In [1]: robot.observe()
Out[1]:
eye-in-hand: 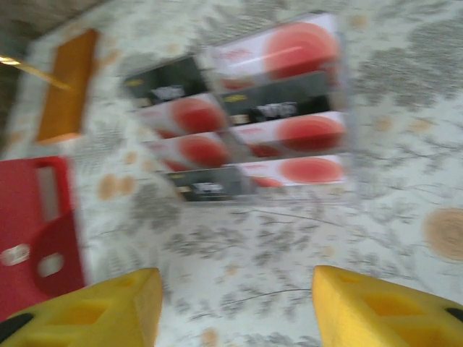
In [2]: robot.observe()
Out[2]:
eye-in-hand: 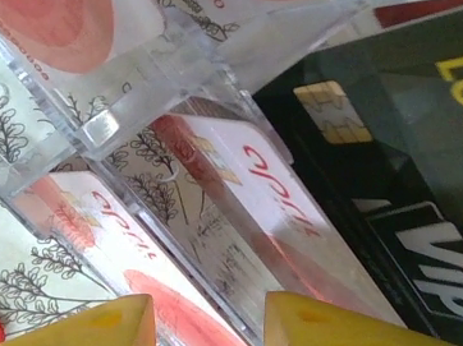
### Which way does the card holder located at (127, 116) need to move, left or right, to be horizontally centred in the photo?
right

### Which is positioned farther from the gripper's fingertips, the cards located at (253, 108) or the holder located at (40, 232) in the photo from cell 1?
cards

